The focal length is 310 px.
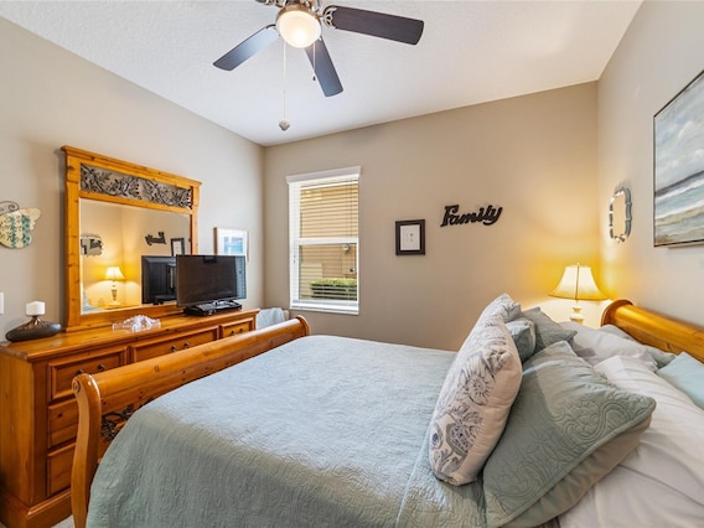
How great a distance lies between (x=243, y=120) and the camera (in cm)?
316

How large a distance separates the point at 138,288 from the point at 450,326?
273 centimetres

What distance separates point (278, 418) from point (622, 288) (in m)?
2.26

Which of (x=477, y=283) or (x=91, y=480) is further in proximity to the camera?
(x=477, y=283)

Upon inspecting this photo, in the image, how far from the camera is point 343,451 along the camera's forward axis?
988 mm

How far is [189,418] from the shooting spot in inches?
45.4

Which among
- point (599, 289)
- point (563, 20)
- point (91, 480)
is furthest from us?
point (599, 289)

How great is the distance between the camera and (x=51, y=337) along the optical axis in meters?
1.84

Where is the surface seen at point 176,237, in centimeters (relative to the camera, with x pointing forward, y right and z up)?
(279, -159, 24)

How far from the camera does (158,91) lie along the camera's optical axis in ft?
8.47

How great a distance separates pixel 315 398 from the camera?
1.38 meters

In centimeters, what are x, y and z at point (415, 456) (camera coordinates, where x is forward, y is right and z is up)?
(98, 20, -60)

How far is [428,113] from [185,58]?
6.91ft

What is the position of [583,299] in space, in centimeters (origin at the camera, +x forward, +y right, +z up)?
(224, 164, -25)

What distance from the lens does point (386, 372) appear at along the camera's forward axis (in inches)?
66.8

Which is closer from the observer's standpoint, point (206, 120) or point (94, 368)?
point (94, 368)

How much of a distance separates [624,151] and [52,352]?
352 cm

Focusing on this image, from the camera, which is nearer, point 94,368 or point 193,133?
point 94,368

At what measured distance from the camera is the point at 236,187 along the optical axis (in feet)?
11.4

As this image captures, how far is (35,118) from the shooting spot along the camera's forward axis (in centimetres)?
192

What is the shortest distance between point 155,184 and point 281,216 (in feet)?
4.71

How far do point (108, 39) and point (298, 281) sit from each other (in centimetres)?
264

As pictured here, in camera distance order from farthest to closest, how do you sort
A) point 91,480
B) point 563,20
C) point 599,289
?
point 599,289 → point 563,20 → point 91,480
